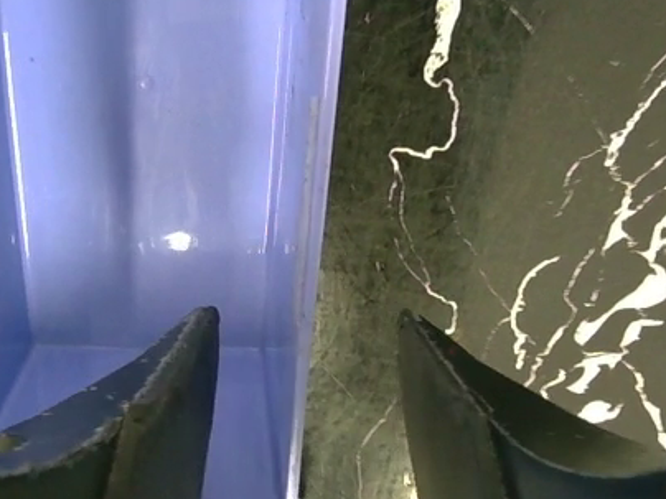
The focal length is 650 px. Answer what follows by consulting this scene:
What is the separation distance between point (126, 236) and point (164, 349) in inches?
2.69

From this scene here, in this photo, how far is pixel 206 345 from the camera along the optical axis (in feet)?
0.434

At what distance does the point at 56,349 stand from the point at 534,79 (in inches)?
6.12

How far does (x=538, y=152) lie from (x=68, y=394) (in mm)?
146

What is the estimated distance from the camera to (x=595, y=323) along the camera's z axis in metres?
0.210

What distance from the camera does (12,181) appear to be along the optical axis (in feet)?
0.548

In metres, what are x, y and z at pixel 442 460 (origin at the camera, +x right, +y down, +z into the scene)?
(0.017, 0.032, 0.099)

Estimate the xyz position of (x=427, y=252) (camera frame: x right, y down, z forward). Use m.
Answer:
(0.028, 0.001, 0.193)

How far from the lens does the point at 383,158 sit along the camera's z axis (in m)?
0.180

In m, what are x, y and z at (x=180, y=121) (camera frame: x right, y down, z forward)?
(-0.040, -0.033, 0.166)

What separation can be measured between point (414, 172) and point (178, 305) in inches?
3.07

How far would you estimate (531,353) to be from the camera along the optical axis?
212 mm

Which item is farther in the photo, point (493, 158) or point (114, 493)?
point (493, 158)

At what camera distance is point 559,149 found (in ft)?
0.603

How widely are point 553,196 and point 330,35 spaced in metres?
0.114

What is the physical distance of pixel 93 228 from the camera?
17.5cm

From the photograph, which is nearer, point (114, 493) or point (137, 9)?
point (114, 493)

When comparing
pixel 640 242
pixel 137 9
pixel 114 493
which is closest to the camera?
pixel 114 493

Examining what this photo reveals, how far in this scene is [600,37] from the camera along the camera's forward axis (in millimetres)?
172

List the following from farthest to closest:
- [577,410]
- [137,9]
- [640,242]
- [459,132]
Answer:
[577,410] > [640,242] > [459,132] > [137,9]

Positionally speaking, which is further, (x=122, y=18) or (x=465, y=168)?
(x=465, y=168)

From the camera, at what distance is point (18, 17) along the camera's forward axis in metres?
0.151
